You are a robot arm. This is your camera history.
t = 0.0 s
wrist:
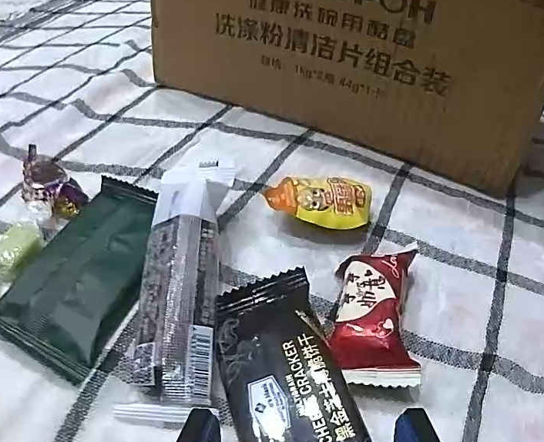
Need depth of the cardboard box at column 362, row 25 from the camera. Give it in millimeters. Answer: 218
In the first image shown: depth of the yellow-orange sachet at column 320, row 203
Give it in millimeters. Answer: 198
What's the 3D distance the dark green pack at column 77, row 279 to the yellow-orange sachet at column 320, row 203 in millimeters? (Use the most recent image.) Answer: 101
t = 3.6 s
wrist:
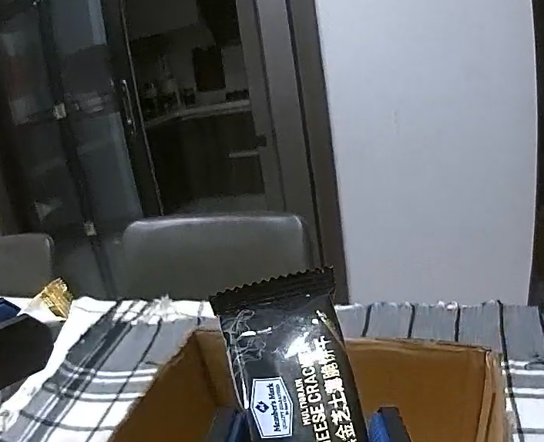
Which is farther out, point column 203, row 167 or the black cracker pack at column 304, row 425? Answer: point column 203, row 167
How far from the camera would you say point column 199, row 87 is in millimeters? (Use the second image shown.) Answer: 3887
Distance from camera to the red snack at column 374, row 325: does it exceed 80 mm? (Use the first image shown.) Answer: yes
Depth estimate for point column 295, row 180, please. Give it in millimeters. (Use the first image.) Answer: 209
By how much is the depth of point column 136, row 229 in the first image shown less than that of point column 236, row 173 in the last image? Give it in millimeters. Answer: 3436
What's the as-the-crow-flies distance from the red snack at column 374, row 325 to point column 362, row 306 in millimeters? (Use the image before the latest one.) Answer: 8
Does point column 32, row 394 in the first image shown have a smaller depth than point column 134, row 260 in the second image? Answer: yes
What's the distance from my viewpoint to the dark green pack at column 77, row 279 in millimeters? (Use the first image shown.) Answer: 165
